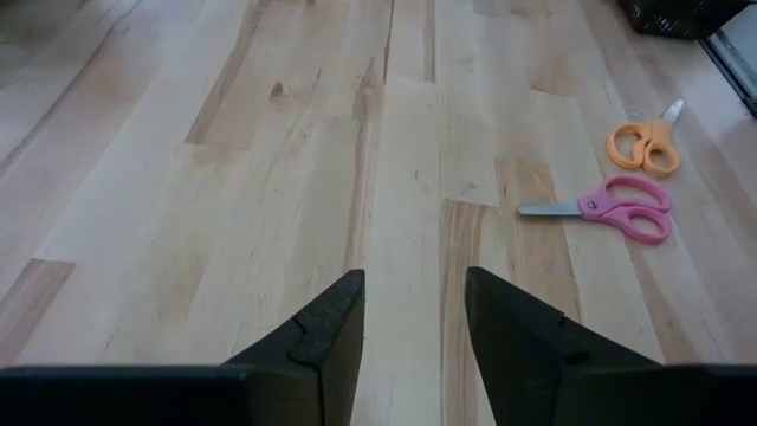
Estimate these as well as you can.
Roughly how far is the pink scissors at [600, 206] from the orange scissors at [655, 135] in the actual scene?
11.3 cm
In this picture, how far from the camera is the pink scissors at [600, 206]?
26.4 cm
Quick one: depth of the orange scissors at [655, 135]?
31.8 cm
